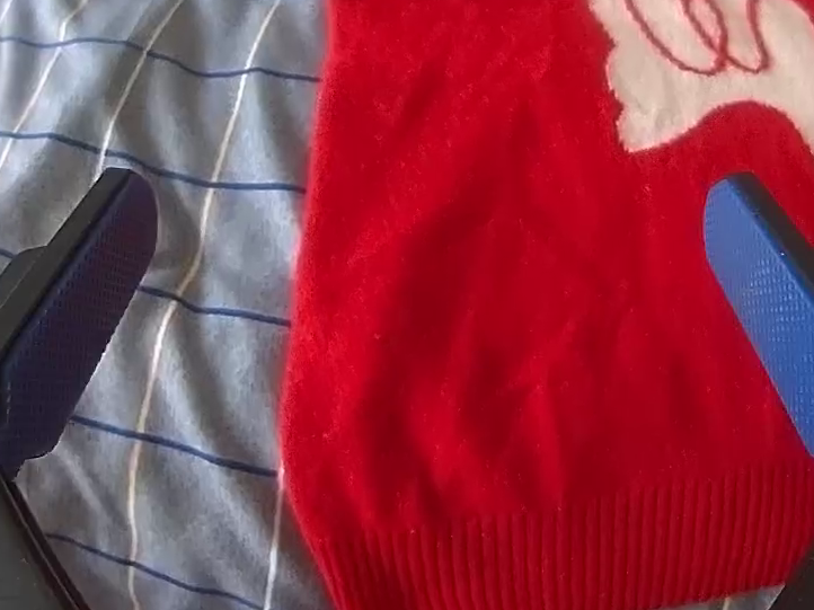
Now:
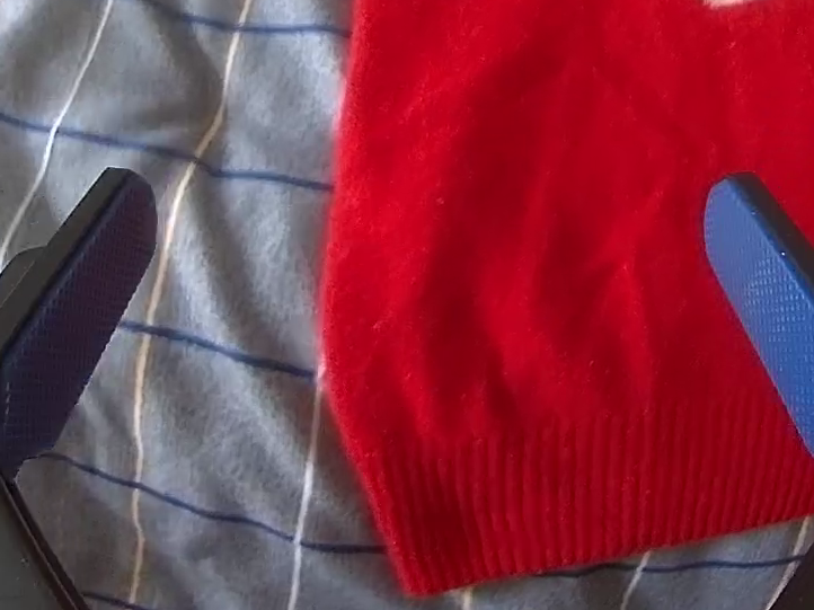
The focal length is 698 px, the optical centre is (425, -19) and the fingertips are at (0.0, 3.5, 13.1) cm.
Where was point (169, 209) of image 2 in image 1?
[155, 337]
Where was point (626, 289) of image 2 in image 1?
[540, 407]
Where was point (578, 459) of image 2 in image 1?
[500, 547]
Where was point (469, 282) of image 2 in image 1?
[403, 403]
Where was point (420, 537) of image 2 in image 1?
[368, 609]
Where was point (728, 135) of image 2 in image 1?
[640, 271]
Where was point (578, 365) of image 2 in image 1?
[497, 471]
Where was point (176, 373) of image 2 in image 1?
[162, 472]
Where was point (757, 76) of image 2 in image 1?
[670, 214]
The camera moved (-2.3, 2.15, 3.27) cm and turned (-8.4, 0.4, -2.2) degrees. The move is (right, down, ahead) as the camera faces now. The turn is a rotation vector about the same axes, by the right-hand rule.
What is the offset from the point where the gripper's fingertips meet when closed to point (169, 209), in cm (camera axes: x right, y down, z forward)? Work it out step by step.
In image 1: (155, 337)
Lens distortion: too large to triangulate
Depth ~ 17.8 cm
Right of the camera ~ -7.2 cm
Down from the camera ~ 6.4 cm
Offset = (right, down, depth) - fingertips = (-7.2, 6.4, 17.8) - (0.0, 3.5, 13.1) = (-7.2, 2.9, 4.7) cm
Is that point where the fingertips would close? no
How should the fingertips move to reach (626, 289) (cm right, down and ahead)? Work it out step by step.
In image 1: (540, 407)
Lens distortion: noticeable, but triangulation still works here
Corrected for the turn = (540, 407) rotated by (8.4, -0.4, 2.2) degrees = (513, 280)
Parallax in x = 513 - 626 = -113 px
Pixels from centre = 513 - 425 = 88 px
Depth = (focal length * move right - pixels from centre * move ahead) / parallax = (698 * (-2.3) - 88 * 3.27) / (-113) = (-1605.4 - 287.76) / (-113) = -1893.16 / (-113) = 16.8 cm
Right of the camera ~ 5.4 cm
Down from the camera ~ 8.2 cm
Offset = (right, down, depth) - fingertips = (5.4, 8.2, 16.8) - (0.0, 3.5, 13.1) = (5.4, 4.7, 3.7) cm
Is that point where the fingertips would close? no
